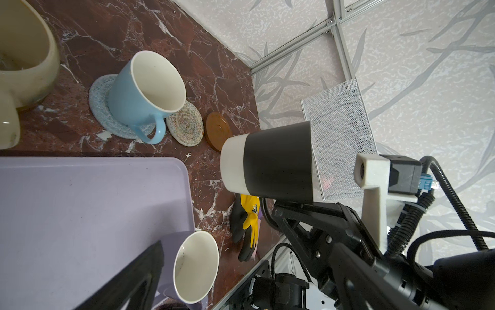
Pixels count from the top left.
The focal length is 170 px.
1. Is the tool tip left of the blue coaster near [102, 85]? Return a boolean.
False
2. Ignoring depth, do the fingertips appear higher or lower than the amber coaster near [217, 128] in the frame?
In the frame, the fingertips appear lower than the amber coaster near [217, 128].
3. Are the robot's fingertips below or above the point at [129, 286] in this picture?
The robot's fingertips appear above the point at [129, 286] in the picture.
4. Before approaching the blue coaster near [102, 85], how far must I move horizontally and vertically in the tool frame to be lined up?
To center the blue coaster near [102, 85] on the tool axis, the gripper moves 22.8 cm left and 5.5 cm up.
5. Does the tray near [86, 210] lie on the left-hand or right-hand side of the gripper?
Left for the tray near [86, 210].
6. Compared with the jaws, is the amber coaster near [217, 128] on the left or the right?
Left!
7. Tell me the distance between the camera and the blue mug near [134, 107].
Looks like 23.8 cm.
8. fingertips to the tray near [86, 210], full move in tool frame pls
In the end effector's own frame, reaching the tray near [86, 210] takes a move of 21.4 cm left, 8.0 cm down and 11.9 cm forward.
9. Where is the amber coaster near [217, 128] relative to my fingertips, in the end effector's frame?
Go 7.8 cm left, 7.4 cm down and 41.6 cm forward.
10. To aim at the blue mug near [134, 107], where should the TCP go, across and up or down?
You'd go 15.0 cm left and 3.5 cm up.
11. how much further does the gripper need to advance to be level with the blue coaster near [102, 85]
23.6 cm ahead.
